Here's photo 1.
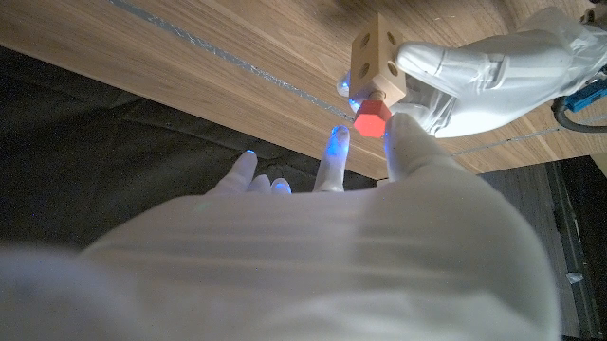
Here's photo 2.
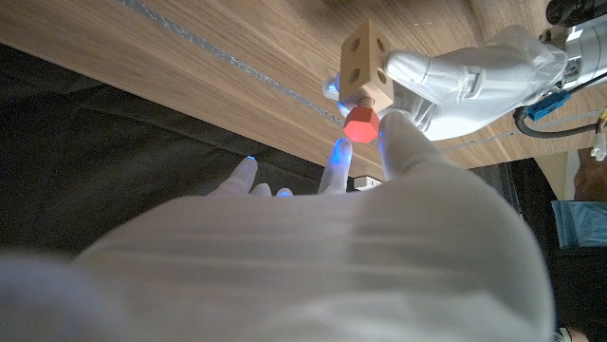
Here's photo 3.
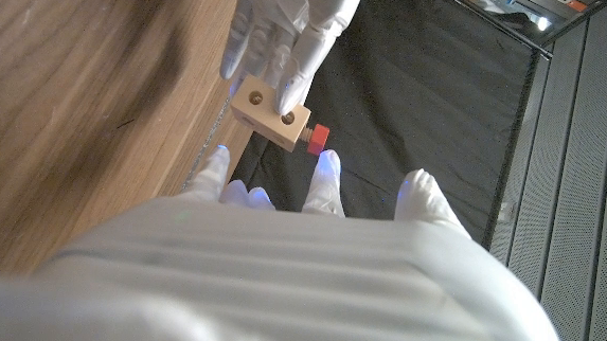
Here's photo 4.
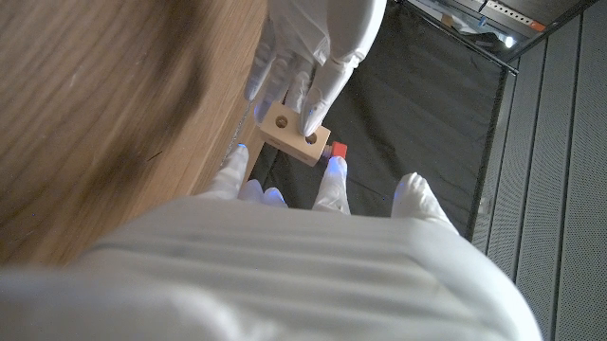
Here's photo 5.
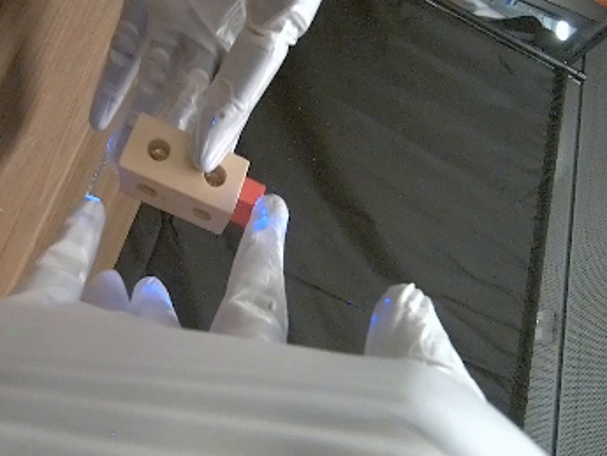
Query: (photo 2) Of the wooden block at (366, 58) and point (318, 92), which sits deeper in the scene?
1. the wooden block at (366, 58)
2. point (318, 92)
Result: 2
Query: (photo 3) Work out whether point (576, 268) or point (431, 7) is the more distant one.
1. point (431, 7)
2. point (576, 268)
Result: 2
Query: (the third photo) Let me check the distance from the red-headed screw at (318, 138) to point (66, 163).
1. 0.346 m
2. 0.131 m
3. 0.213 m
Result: 3
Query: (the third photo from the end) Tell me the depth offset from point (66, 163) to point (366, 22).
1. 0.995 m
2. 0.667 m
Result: 2
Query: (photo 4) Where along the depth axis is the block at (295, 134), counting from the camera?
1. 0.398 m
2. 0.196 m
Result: 2
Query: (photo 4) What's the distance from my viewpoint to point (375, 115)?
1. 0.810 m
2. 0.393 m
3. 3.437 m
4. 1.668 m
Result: 1
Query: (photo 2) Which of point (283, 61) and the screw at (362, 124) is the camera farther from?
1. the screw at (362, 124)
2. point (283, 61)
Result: 2
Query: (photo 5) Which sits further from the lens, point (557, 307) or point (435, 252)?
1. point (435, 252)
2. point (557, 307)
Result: 2
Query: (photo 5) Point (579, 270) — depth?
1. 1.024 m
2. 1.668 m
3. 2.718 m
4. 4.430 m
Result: 2
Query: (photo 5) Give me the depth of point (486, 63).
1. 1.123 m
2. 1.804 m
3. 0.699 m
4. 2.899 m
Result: 1
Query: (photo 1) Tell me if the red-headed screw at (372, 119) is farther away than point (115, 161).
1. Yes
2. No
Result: 2
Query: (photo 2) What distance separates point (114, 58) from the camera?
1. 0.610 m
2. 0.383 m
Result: 2
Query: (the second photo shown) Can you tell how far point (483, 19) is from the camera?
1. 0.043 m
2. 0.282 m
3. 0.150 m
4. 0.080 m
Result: 2
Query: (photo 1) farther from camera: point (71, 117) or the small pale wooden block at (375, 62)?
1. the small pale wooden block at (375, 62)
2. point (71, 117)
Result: 2
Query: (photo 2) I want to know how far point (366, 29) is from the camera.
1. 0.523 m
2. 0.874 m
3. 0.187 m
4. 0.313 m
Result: 3
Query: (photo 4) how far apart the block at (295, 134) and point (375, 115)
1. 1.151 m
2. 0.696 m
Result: 2
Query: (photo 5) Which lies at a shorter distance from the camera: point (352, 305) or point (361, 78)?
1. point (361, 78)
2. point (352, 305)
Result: 2
